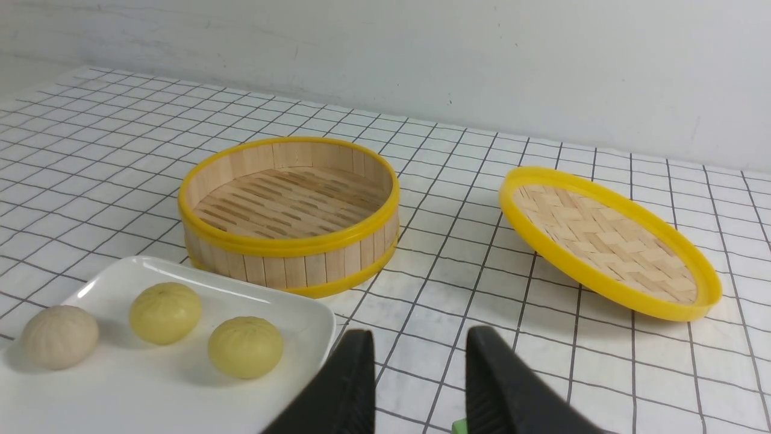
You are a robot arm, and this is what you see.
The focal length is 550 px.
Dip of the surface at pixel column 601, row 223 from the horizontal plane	20 degrees
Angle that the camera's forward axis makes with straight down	58 degrees
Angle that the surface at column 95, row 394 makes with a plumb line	90 degrees
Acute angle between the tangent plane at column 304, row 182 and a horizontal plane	2 degrees
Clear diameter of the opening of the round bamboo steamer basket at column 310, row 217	213 mm
